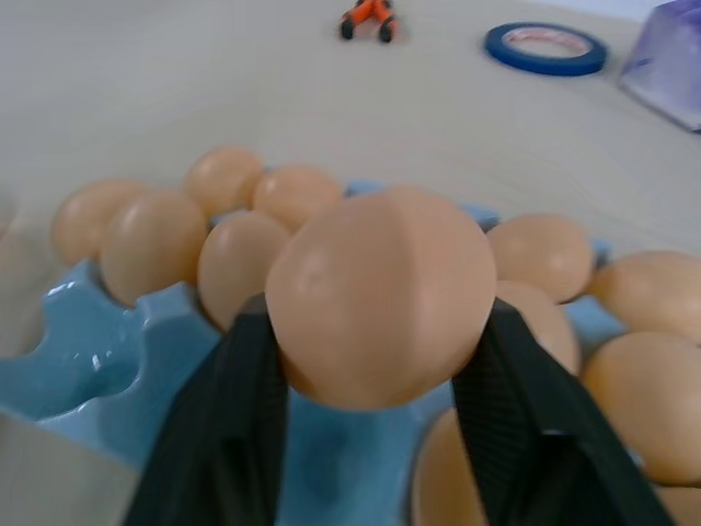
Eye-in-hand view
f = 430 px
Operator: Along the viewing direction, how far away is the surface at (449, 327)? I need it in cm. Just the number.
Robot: 7.0
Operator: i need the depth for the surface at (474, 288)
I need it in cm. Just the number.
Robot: 7.4
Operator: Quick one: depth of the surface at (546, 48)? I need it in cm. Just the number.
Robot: 43.2
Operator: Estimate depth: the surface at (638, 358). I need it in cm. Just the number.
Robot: 12.7
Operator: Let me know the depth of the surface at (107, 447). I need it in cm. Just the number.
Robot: 12.0
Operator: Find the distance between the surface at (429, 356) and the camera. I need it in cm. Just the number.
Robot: 6.9
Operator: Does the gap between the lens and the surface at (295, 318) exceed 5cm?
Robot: Yes
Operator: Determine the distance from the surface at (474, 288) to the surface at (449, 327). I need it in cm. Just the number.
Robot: 0.9
